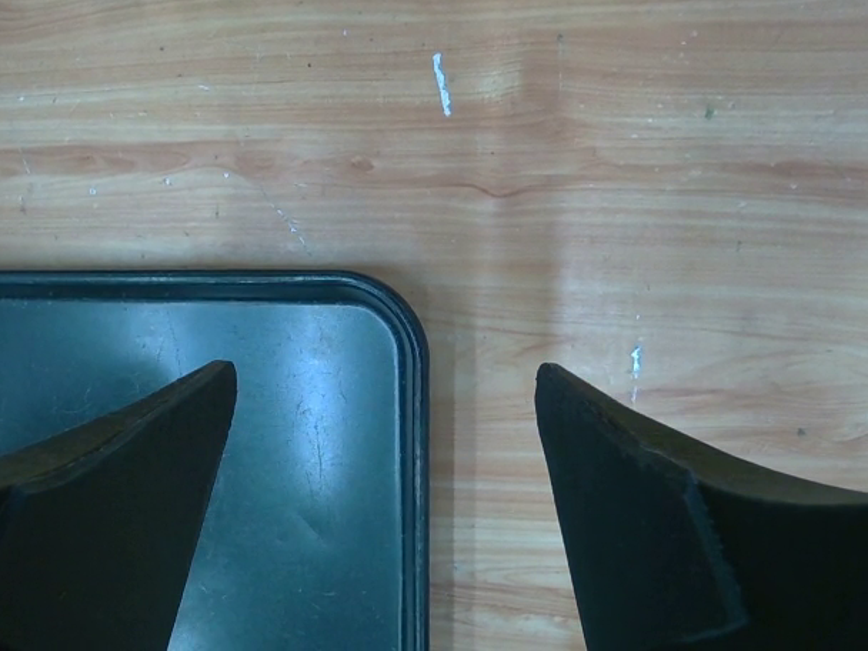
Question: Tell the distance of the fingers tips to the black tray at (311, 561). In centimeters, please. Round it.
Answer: I estimate 16 cm.

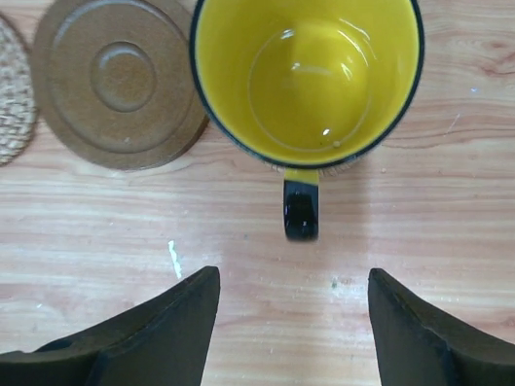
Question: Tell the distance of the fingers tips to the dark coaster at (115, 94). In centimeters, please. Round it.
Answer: I estimate 17 cm.

